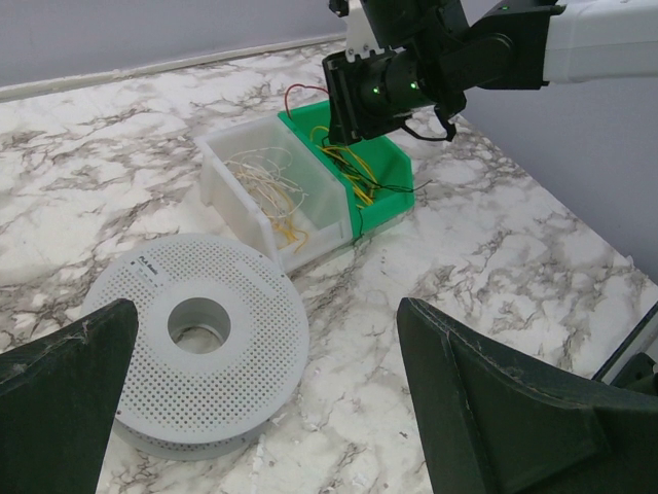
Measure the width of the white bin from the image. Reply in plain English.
About 13.4 cm, judging by the image.

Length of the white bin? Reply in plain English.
About 19.3 cm.

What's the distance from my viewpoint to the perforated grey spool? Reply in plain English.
Depth: 35.3 cm.

